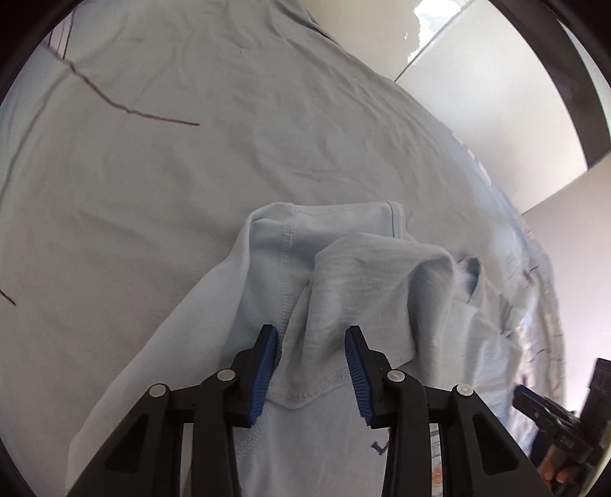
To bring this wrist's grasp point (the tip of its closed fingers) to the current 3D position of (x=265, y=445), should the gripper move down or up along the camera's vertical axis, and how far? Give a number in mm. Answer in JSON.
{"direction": "down", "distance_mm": 63}

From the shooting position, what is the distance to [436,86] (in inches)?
19.49

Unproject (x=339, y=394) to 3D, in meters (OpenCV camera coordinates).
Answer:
(0.020, 0.078, 0.127)

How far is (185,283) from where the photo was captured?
115 mm

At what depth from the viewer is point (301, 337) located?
0.416ft

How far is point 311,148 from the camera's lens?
19.2 centimetres

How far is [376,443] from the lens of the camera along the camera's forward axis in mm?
124

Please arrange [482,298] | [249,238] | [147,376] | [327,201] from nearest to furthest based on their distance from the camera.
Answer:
[147,376] < [249,238] < [327,201] < [482,298]

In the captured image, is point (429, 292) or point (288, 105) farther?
point (288, 105)

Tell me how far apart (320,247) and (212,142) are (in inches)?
4.47

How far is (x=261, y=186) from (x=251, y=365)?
0.118 meters

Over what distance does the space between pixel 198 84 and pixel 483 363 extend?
402 mm

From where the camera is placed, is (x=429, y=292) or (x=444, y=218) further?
(x=444, y=218)

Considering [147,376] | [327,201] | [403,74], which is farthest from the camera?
[403,74]

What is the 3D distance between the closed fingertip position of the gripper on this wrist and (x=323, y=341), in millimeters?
15

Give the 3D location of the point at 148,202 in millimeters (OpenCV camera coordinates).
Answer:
(-96, -38, 118)

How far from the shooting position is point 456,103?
1.710ft

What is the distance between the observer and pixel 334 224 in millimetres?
148

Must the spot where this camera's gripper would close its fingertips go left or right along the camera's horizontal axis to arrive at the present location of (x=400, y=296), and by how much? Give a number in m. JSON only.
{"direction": "right", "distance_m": 0.062}

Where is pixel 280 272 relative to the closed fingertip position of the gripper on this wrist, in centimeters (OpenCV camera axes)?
(-1.4, -3.0, 0.6)

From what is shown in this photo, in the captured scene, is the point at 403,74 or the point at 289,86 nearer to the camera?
the point at 289,86

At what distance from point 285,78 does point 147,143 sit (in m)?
0.181

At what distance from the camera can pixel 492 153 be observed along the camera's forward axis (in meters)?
0.625

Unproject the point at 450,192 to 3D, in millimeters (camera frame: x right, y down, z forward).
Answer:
(214, -108, 292)

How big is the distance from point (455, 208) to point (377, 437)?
302 millimetres

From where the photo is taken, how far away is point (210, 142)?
5.94 inches

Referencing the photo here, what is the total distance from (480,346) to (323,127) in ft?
0.916
